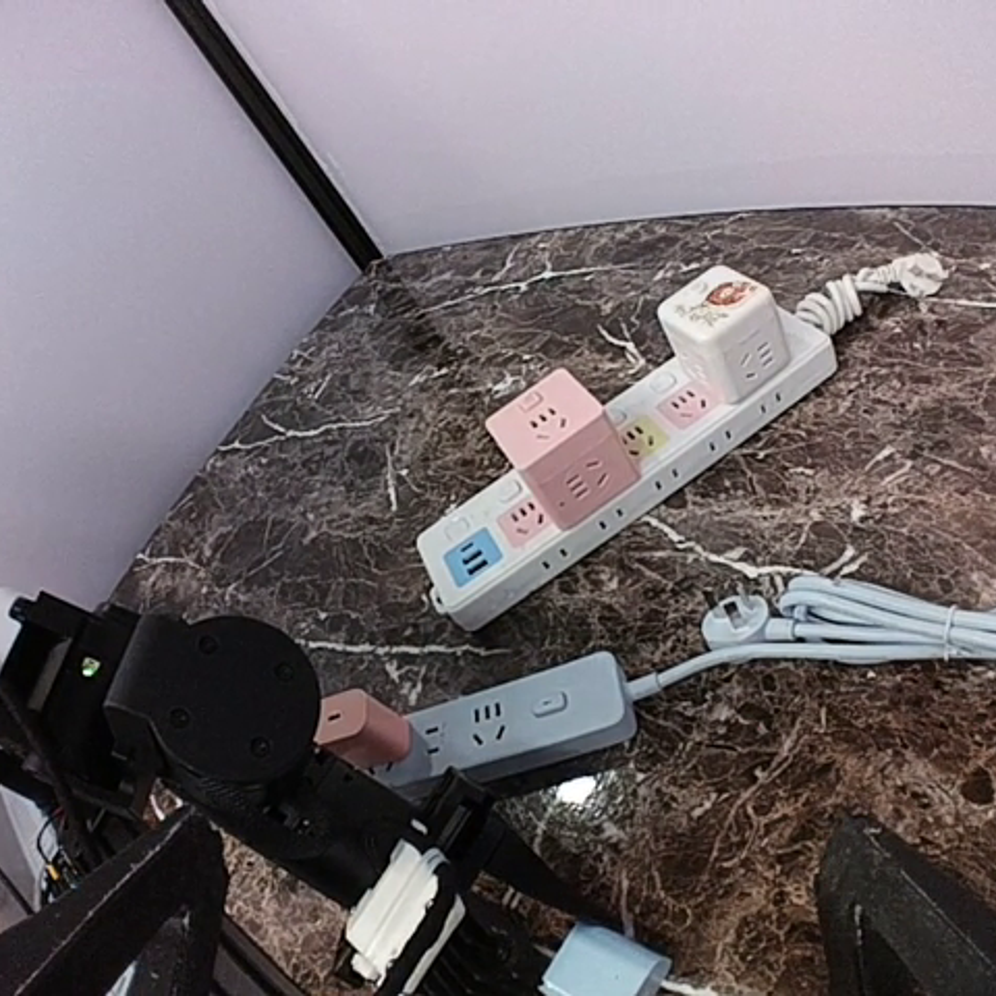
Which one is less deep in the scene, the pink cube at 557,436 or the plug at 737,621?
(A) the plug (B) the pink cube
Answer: (A)
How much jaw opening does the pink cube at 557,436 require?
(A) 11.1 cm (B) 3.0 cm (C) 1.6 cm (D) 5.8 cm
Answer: (D)
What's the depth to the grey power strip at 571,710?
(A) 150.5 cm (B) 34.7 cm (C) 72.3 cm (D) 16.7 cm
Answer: (B)
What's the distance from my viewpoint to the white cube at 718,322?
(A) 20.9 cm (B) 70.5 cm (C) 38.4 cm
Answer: (C)
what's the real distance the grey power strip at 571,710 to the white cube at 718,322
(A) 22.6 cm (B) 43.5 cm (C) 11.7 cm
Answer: (A)
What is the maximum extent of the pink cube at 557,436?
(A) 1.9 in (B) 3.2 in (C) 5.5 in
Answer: (B)
